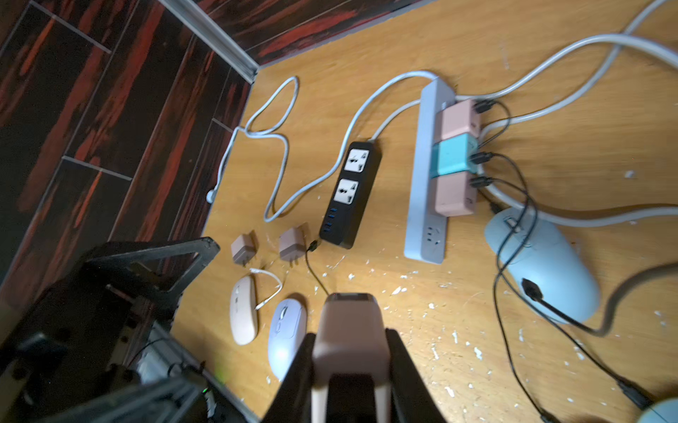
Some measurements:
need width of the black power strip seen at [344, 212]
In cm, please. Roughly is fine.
Something like 5 centimetres.
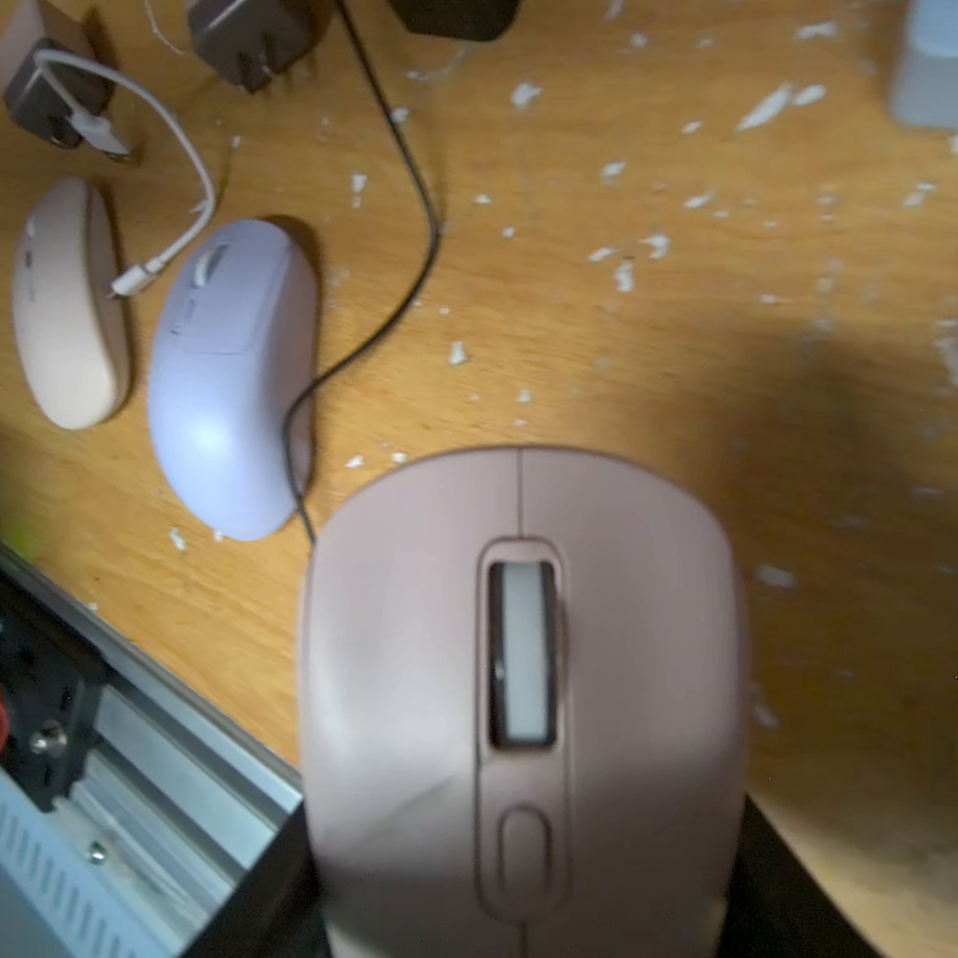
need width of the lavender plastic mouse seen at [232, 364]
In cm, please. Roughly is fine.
Something like 5 centimetres.
